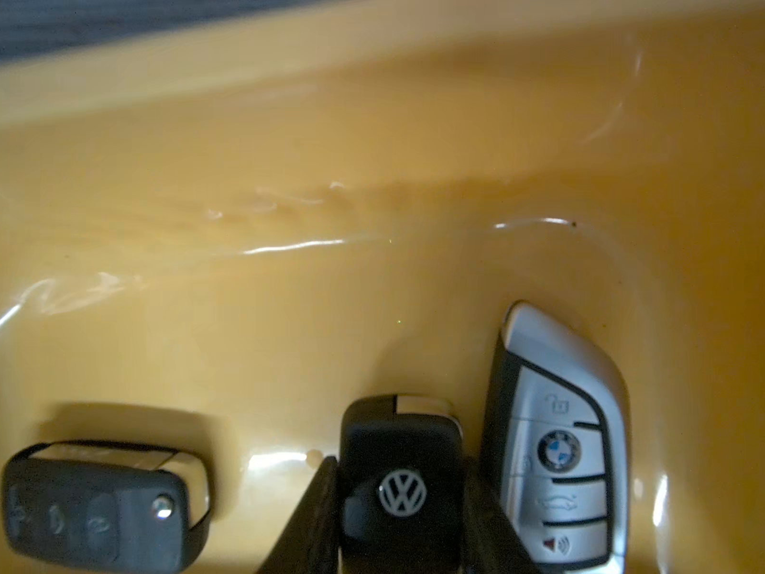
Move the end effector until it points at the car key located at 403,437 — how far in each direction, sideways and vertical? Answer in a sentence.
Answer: The end effector points straight at the car key located at 403,437 after shifting 0.2 cm left and 2.4 cm up.
